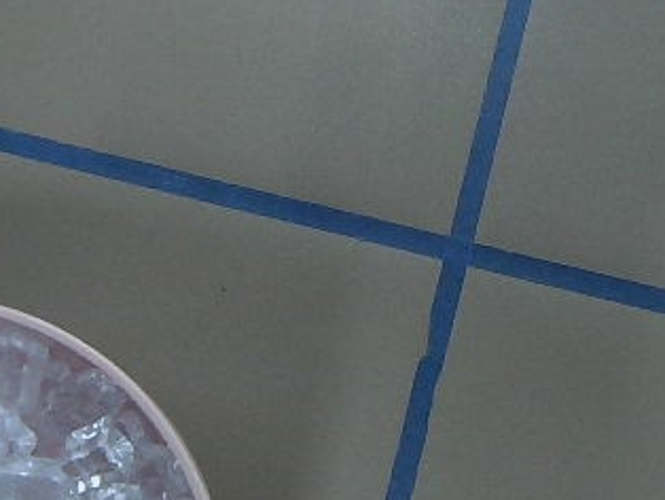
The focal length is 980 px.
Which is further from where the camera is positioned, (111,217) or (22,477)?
(111,217)

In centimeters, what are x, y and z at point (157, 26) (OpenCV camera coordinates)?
(-7.4, -9.5, 41.5)

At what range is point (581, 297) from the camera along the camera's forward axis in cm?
39.6

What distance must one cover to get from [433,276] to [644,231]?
89mm

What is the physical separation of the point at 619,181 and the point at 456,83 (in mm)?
79

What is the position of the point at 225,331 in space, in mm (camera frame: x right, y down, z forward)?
(-43, 33, 404)

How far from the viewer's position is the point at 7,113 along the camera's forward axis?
417mm

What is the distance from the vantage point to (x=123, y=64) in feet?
1.362

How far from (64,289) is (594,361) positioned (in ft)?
0.715

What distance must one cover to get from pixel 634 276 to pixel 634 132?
60 millimetres

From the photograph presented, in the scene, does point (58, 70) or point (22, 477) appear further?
point (58, 70)

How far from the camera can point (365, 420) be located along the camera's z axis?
0.398m

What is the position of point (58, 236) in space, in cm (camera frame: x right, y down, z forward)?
(-11.3, -0.6, 41.1)

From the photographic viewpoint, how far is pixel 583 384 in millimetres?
394

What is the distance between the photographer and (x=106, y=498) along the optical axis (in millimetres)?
347

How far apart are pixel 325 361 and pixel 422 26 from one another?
0.145 meters

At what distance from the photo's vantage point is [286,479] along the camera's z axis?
39.8 cm

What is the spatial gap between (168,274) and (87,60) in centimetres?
9.7

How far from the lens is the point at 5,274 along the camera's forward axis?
41.2 cm

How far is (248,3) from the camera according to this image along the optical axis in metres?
0.414
